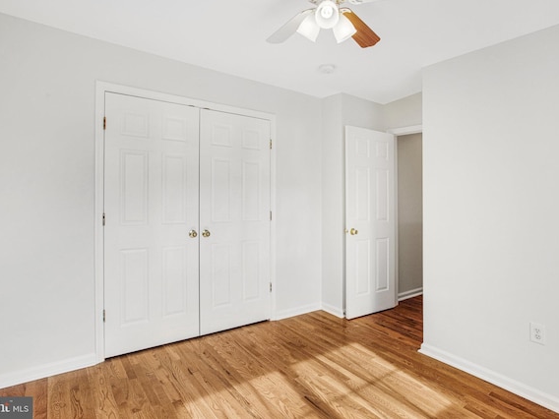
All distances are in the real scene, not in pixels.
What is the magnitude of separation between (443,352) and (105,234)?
2.82m

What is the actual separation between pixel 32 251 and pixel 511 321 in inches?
131

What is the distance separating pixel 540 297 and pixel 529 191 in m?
0.69

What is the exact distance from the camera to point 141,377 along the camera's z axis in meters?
2.26

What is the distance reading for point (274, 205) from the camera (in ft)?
11.0

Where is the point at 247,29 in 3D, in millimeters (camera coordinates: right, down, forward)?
(-225, -1270, 2255)

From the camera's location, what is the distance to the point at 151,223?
104 inches

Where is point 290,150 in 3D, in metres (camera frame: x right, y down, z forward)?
(0.12, -0.64, 3.48)

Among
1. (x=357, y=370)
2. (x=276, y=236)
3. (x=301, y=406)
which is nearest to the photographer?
(x=301, y=406)

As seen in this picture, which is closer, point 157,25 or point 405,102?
point 157,25

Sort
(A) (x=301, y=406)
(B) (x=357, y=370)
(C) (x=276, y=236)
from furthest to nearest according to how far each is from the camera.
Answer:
1. (C) (x=276, y=236)
2. (B) (x=357, y=370)
3. (A) (x=301, y=406)

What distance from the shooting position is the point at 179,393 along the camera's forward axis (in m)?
2.08

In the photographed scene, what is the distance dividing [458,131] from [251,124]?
1.82 meters

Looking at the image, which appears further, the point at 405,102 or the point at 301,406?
the point at 405,102

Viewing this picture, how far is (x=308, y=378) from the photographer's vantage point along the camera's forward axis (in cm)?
227

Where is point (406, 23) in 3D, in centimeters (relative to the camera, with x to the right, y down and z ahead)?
(85, -125, 214)

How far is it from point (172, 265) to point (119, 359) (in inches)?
31.8

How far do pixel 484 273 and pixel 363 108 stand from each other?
2181 millimetres

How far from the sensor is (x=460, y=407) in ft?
6.41

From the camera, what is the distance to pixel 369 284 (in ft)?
11.8

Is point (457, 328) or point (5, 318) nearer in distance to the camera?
point (5, 318)

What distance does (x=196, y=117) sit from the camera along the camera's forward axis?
2.85 meters

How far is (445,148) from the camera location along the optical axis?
260cm
